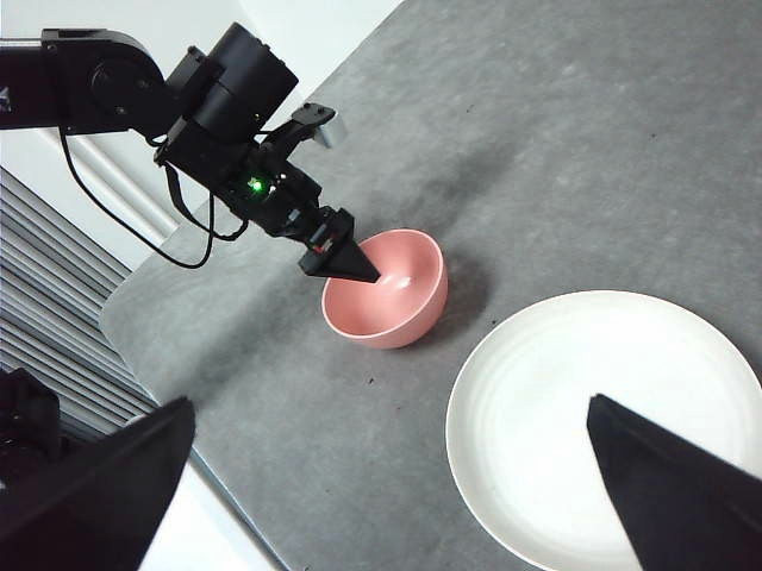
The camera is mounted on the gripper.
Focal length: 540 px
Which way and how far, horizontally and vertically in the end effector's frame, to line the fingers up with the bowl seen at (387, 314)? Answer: Left by 0.3 cm / down by 14.2 cm.
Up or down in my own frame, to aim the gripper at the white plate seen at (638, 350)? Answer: Down.
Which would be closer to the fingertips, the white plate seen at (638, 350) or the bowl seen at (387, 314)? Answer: The white plate.
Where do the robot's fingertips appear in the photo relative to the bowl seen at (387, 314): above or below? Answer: Below.
